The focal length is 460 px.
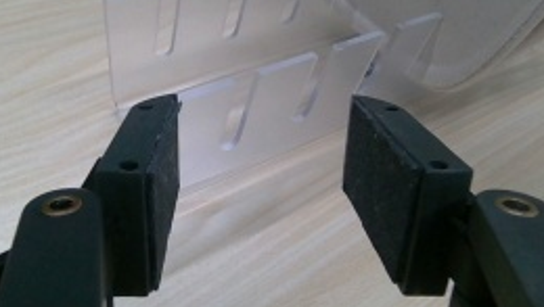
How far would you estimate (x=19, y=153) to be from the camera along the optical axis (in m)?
0.203

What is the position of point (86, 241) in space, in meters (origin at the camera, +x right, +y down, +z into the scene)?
(-0.027, 0.013, 0.064)

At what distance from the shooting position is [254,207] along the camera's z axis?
0.212 metres

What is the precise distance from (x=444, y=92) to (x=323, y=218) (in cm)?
13.1

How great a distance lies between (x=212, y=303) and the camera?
0.181m

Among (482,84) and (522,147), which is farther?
(482,84)

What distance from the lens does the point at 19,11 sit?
261 mm

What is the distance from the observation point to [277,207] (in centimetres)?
21.5

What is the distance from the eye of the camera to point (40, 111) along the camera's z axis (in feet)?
0.720

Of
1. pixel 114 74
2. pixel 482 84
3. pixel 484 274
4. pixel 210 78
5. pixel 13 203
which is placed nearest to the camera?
pixel 484 274

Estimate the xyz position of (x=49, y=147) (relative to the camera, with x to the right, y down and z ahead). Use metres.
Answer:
(-0.106, -0.003, 0.208)

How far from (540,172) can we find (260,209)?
0.163 m

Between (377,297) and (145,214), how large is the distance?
0.146 meters

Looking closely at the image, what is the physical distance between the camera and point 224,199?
211 mm

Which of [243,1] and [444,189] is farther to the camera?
[243,1]

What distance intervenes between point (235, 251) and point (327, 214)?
0.049m

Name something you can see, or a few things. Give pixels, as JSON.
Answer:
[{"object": "slotted clear rack", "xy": [252, 72]}]

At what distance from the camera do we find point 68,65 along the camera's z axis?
0.242 meters
